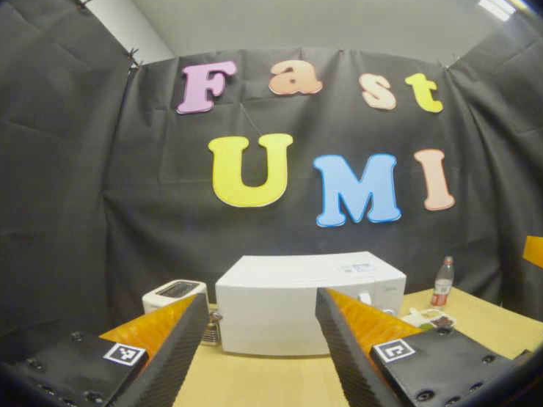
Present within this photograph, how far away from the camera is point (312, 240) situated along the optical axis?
36.07 inches

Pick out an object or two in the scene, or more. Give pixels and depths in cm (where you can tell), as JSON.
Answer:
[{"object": "wooden table", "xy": [257, 397]}, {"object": "white microwave oven", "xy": [293, 309], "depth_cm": 46.8}, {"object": "small bottle", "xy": [442, 281], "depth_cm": 59.3}, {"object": "white toaster", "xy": [173, 295], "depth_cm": 59.3}]

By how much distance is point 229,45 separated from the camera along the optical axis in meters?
2.23

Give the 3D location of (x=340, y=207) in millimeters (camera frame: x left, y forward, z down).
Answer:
(-282, 925, 23)

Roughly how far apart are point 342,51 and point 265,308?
1371 millimetres

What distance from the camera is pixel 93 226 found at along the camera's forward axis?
791mm

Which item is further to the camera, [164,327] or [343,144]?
[343,144]

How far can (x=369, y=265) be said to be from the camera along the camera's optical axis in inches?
22.35

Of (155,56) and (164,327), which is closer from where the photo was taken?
(164,327)

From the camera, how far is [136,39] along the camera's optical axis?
158.4cm

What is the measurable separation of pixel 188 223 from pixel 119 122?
706 millimetres

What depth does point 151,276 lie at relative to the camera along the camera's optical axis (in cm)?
90.5

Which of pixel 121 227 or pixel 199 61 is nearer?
pixel 121 227

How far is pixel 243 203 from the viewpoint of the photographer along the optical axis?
0.93m

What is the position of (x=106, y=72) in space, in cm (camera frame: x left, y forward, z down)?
(85.4, 81.1, -76.0)

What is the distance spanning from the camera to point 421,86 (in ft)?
3.18

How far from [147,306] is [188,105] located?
1.02 meters

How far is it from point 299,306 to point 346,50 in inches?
53.41
